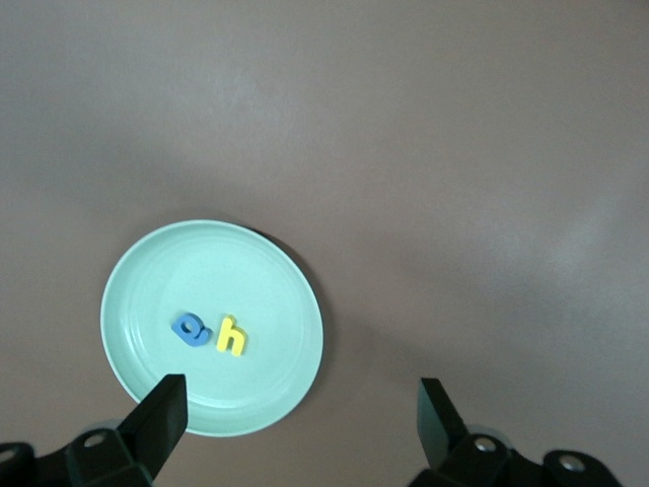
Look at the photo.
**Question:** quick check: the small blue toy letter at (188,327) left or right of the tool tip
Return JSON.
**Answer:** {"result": "left"}

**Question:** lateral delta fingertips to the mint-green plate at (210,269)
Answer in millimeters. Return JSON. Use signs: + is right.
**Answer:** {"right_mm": -96}

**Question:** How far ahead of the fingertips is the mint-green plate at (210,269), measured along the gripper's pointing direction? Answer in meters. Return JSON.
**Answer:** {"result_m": 0.195}

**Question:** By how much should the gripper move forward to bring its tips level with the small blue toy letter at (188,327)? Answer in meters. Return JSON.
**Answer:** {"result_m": 0.201}

